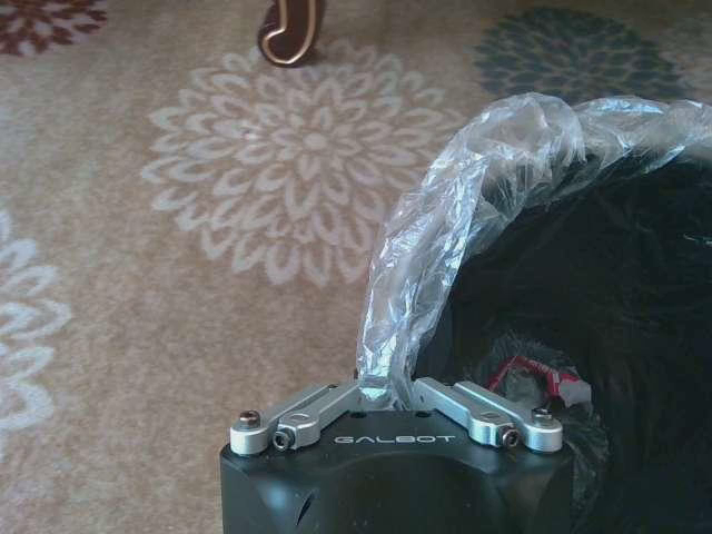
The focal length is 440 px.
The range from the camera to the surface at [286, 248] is 535 millimetres.
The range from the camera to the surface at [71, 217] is 525 millimetres.
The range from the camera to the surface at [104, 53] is 651 millimetres.
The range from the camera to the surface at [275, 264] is 524 millimetres.
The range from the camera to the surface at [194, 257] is 517 millimetres.
